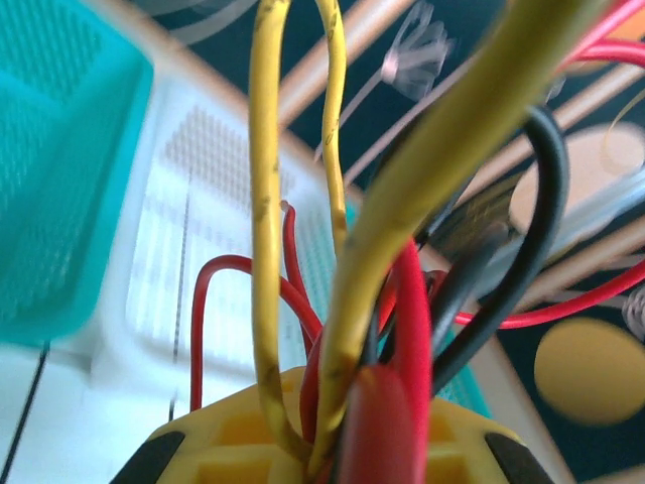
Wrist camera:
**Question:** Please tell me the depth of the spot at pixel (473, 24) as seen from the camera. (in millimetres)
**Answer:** 507 mm.

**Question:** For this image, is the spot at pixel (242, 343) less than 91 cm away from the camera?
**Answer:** Yes.

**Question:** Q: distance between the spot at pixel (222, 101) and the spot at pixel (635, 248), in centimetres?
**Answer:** 76.6 cm.

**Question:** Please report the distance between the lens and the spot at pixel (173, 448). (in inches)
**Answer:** 2.4 in.

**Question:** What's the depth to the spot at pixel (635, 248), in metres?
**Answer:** 0.729 m.

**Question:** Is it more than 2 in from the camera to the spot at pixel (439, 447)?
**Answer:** Yes.

